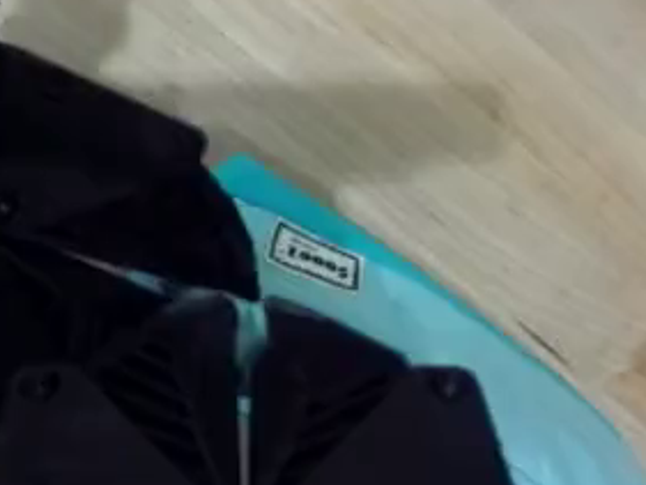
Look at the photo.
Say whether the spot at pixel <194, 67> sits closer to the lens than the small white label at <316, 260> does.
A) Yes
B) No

B

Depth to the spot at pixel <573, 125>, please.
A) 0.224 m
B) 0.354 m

B

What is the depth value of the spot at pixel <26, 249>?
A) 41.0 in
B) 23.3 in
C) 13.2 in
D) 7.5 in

D

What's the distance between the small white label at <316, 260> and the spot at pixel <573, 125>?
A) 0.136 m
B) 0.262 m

A

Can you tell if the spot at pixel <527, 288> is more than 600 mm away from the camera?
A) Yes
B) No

B

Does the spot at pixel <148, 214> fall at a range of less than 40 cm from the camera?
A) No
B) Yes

B

